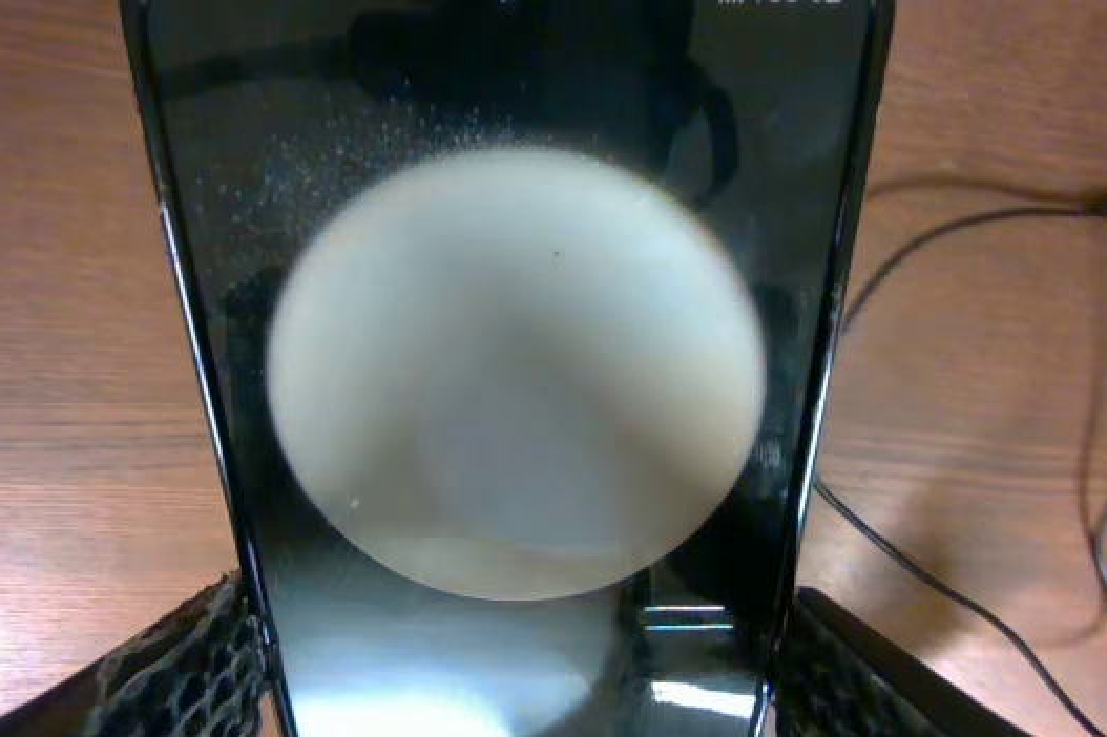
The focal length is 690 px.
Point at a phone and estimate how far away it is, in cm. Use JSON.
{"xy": [715, 93], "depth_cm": 7.0}
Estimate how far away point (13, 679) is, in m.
0.323
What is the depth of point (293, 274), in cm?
7.5
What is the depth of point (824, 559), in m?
0.374
